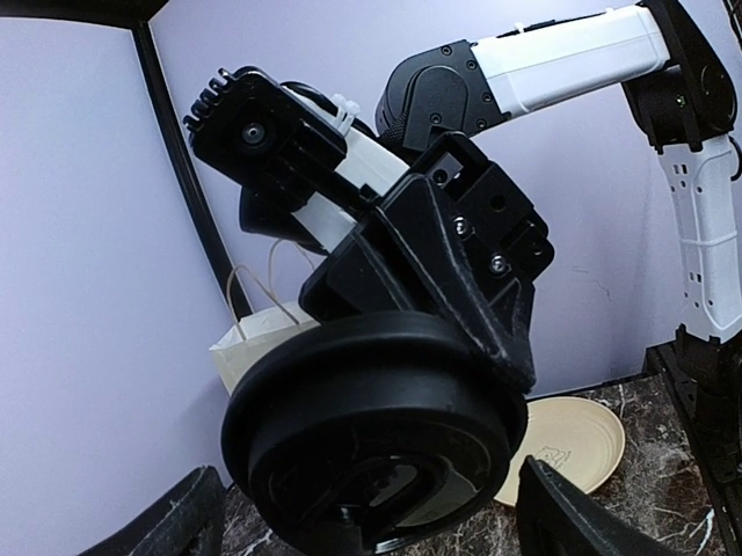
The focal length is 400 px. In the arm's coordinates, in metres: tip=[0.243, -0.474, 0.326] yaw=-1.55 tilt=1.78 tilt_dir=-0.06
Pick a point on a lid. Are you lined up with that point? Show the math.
Lid: at (371, 452)
Where the gripper would land if lowered straight down: (370, 490)
Gap right in the image ≈ 0.006 m
Gap up in the image ≈ -0.006 m (measured parallel to the ground, though from here the point appears above the landing spot)
Image right, in the arm's axes = (cos(yaw), sin(yaw)) = (cos(-1.55), sin(-1.55)) = (0.021, -1.000)
Image up, in the arm's axes = (-sin(yaw), cos(yaw)) = (1.000, 0.021)
Move = gap right · image right + gap up · image up = 0.006 · (0.021, -1.000) + (-0.006) · (1.000, 0.021) = (-0.006, -0.006) m
Goal = tip + move = (0.243, -0.474) + (-0.006, -0.006) = (0.237, -0.480) m
Distance to move = √((-0.006)² + (-0.006)²) = 0.008 m
Lined up (within 0.02 m)? 0.008 < 0.02, so yes
